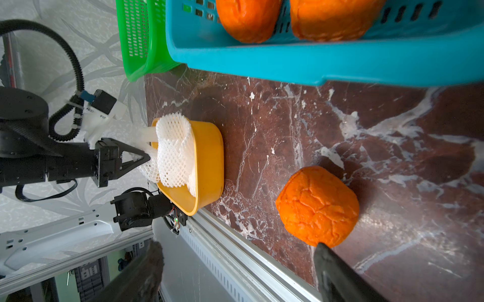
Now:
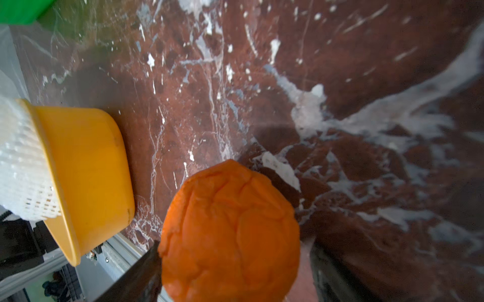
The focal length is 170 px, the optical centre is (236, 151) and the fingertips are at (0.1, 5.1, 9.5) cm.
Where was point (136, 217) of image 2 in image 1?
[222, 195]
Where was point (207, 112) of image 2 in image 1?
[287, 125]
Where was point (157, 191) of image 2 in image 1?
[243, 175]
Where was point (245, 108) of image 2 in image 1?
[312, 122]
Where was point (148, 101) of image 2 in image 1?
[246, 118]
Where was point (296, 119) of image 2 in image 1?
[342, 128]
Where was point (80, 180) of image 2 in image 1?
[205, 162]
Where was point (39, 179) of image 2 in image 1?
[188, 159]
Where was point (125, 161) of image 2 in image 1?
[222, 155]
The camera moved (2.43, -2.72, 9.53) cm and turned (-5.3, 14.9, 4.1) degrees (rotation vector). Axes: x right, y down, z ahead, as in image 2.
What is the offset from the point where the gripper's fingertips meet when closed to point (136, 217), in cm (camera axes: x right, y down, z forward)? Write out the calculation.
In image 1: (222, 195)
Lens distortion: small
With the camera's turn undone = (222, 195) rotated by (5.3, -14.9, -4.1) degrees = (179, 183)
Disparity in x = 179 - 136 = 43 px
Pixels from centre = 179 - 236 = -57 px
Depth = (focal length * move right - pixels from centre * move ahead) / disparity = (170 * 2.43 - (-57) * 9.53) / 43 = (413.1 - (-543.21)) / 43 = 956.31 / 43 = 22.2 cm
Right of the camera: about -13.0 cm
Down from the camera: about 7.9 cm
Offset = (right, down, depth) - fingertips = (-13.0, 7.9, 22.2) - (0.1, 5.1, 9.5) = (-13.1, 2.8, 12.7) cm
Would the fingertips close on that exact spot? no
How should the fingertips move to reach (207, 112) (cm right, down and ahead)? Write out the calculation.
In image 1: (287, 125)
Lens distortion: small
With the camera's turn undone = (287, 125) rotated by (5.3, -14.9, -4.1) degrees = (239, 108)
Disparity in x = 239 - 207 = 32 px
Pixels from centre = 239 - 236 = 3 px
Depth = (focal length * move right - pixels from centre * move ahead) / disparity = (170 * 2.43 - 3 * 9.53) / 32 = (413.1 - 28.59) / 32 = 384.51 / 32 = 12.0 cm
Right of the camera: about -2.0 cm
Down from the camera: about -2.6 cm
Offset = (right, down, depth) - fingertips = (-2.0, -2.6, 12.0) - (0.1, 5.1, 9.5) = (-2.1, -7.7, 2.5) cm
Would the fingertips close on that exact spot? no
